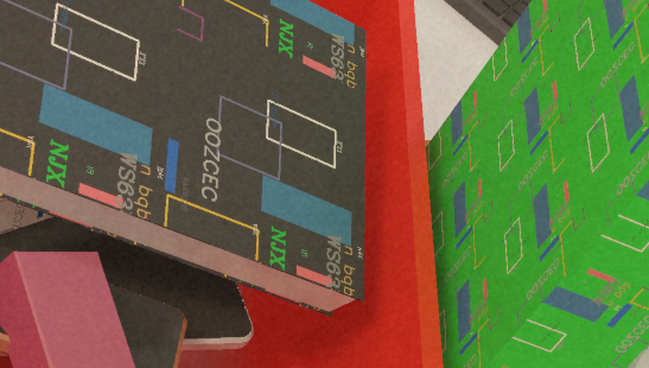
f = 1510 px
<question>From the block located at (67, 342), how far is the book located at (145, 100), in millimeters?</question>
<answer>around 118 millimeters</answer>
<question>Depth check: which is nearer the camera, the book located at (145, 100) or pixel (401, 137)?</question>
<answer>the book located at (145, 100)</answer>
<question>I'd like the distance from the camera to pixel (472, 235). Answer in millimeters.</question>
<answer>around 724 millimeters</answer>
<question>Distance, pixel (217, 366) to pixel (300, 190), in millimeters?</question>
<answer>around 121 millimeters</answer>
<question>What distance separates pixel (635, 133) from the camera, in millimeters?</question>
<answer>around 604 millimeters</answer>
<question>Tell me which of the block located at (67, 342) and pixel (217, 366) sits nearer to the lens.</question>
<answer>the block located at (67, 342)</answer>
<question>Please compute the straight-line distance between pixel (141, 354) and pixel (472, 235). Answer in millimeters.</question>
<answer>around 184 millimeters</answer>
<question>depth from camera for pixel (141, 354)
Answer in millimeters.</question>
<answer>around 622 millimeters</answer>
